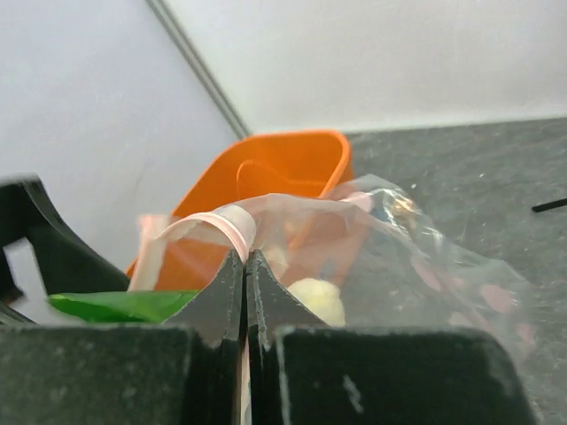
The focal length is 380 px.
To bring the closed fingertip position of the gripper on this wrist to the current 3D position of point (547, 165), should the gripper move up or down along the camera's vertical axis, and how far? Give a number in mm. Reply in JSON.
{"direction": "up", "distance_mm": 83}

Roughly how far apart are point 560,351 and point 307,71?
2.066ft

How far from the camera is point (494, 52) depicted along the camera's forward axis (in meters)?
0.61

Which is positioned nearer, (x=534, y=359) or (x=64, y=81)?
(x=534, y=359)

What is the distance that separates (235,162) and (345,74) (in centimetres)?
28.7

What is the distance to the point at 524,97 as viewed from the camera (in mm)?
642

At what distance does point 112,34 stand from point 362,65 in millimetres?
514

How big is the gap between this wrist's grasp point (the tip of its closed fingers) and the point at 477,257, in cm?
44.9

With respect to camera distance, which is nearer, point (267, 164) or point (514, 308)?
point (514, 308)

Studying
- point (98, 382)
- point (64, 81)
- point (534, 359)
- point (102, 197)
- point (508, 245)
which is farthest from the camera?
point (102, 197)

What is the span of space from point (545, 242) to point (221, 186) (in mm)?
476

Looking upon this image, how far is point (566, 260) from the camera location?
46.5cm

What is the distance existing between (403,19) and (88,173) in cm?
64.9

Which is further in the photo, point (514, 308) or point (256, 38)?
point (256, 38)

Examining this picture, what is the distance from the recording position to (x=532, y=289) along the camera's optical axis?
458mm

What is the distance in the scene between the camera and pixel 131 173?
32.51 inches

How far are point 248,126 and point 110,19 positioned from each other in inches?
16.37

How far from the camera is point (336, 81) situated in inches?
31.04

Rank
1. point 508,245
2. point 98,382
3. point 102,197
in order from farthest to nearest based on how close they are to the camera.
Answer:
point 102,197
point 508,245
point 98,382

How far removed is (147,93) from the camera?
2.753ft

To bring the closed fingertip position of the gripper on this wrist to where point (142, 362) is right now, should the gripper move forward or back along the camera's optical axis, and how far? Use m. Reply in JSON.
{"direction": "back", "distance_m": 0.118}

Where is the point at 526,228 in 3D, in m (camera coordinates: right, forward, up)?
(0.306, 0.511, -0.021)

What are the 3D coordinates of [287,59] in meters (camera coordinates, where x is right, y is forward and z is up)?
(0.007, 0.803, 0.319)

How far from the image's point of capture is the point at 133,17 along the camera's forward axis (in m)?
0.80

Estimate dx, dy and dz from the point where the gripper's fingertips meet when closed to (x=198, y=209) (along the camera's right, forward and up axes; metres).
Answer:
(-0.132, 0.497, 0.023)

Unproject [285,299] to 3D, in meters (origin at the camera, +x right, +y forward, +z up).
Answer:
(0.000, 0.094, -0.021)

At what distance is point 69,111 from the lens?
2.355 ft
